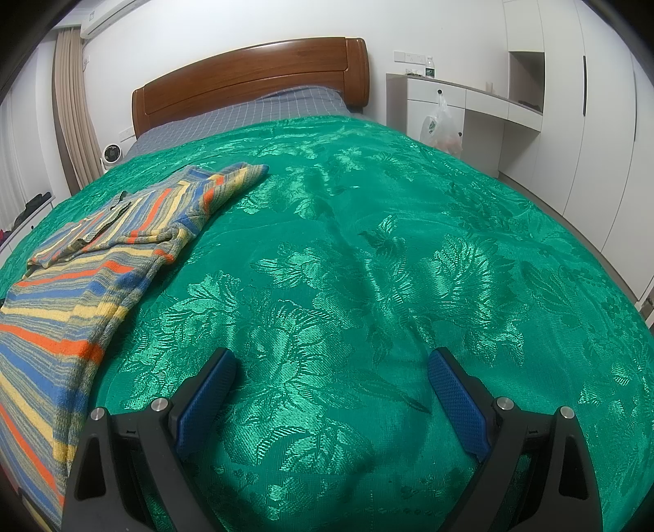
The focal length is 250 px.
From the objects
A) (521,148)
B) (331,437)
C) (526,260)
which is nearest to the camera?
(331,437)

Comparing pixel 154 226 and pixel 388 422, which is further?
pixel 154 226

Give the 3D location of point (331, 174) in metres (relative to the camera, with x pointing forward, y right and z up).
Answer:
(0.244, 0.001, 0.108)

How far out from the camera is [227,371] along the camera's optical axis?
0.088 meters

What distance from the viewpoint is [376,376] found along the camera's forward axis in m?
0.091

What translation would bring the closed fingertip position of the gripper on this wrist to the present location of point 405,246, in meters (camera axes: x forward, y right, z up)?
(0.013, 0.043, 0.056)

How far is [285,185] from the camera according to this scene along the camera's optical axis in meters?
0.231

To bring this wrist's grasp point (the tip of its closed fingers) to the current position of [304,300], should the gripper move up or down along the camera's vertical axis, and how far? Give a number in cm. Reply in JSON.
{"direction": "up", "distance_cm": 2.7}

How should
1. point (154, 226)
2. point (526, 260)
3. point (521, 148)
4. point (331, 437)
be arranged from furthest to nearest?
point (521, 148), point (154, 226), point (526, 260), point (331, 437)

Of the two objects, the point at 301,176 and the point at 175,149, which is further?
the point at 175,149

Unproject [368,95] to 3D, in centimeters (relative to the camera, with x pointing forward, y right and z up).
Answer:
(134.8, 25.4, 124.0)

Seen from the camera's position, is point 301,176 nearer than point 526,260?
No

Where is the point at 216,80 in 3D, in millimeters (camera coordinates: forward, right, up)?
(1167, -773, 1346)

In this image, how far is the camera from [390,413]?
0.079 meters

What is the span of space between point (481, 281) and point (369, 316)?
0.213 feet

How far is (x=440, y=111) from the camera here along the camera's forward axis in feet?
3.732

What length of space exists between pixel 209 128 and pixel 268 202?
1.258 m

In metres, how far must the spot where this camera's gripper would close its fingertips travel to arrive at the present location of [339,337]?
0.028

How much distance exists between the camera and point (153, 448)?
0.128 ft

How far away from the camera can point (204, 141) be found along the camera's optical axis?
0.684 metres

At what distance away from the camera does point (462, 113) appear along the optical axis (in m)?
1.148

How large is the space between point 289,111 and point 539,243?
4.304ft

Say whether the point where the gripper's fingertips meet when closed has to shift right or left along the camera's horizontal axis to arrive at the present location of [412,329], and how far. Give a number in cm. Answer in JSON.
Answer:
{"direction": "right", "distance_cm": 3.5}

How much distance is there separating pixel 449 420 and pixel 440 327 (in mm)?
44

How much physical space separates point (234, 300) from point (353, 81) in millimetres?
1765

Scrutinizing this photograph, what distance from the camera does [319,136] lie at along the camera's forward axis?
41.5cm

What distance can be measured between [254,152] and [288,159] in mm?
112
